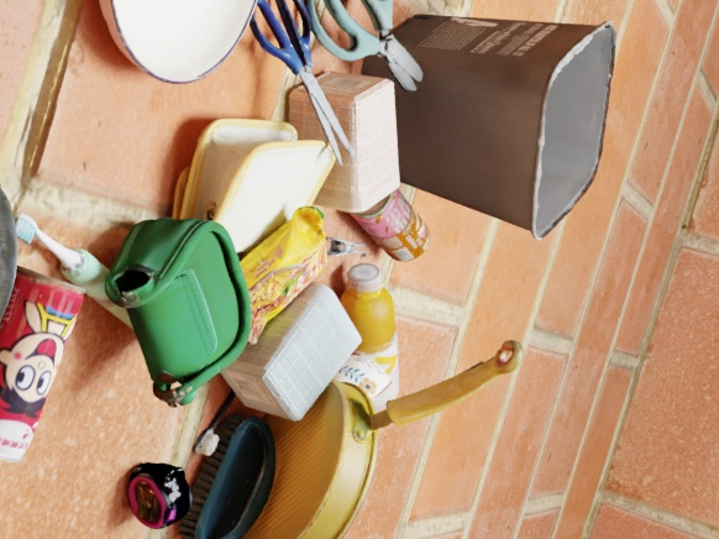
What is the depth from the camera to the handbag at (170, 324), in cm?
90.8
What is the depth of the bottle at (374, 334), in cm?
130.2
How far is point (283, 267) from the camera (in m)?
1.02
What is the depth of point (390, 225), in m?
1.25
